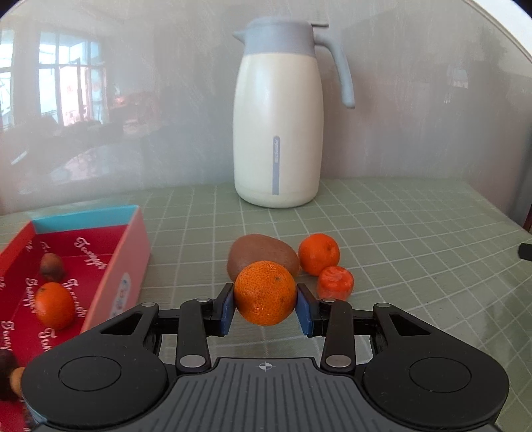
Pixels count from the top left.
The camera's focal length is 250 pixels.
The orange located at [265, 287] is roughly 3.2cm across.
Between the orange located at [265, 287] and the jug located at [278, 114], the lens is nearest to the orange.
